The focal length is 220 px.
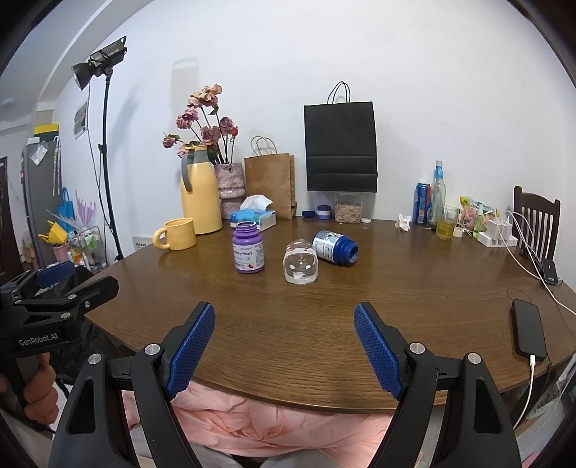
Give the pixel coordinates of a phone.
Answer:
[528, 333]

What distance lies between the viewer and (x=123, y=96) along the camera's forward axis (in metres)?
0.95

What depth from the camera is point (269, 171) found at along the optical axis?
0.85 m

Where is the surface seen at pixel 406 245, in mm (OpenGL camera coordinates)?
(348, -3, -563)

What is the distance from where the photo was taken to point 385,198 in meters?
0.81

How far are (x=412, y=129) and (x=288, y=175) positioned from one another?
1.795ft

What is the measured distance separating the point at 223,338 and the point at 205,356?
0.04 metres

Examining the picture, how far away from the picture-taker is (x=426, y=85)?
22.91 inches

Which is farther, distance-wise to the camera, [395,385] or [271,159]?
[271,159]

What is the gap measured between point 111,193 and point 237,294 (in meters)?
1.53

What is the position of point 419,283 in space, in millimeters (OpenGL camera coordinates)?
(266, -77, -373)

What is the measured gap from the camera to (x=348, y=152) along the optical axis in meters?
0.68

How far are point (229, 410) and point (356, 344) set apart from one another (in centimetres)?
18.3

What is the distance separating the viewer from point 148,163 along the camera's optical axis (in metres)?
1.06

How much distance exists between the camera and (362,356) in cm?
23.2

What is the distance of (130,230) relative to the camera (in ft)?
4.18

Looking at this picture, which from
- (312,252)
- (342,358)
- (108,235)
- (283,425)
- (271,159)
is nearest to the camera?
(283,425)

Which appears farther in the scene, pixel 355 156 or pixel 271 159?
pixel 271 159
